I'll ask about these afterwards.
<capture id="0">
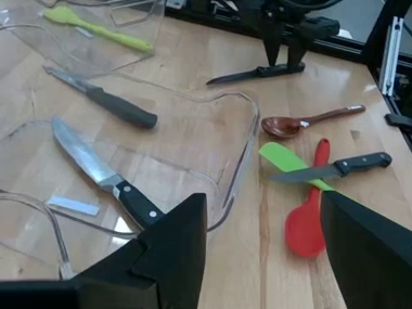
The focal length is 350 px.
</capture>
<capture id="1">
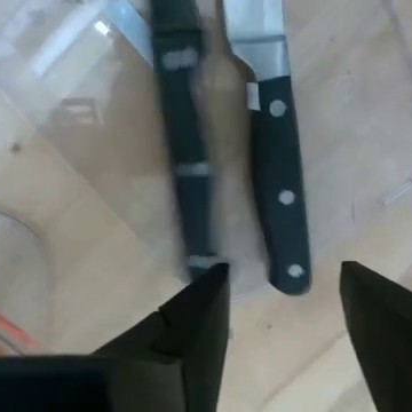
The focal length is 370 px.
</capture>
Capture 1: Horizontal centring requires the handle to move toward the left.
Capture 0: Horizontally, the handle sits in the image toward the left.
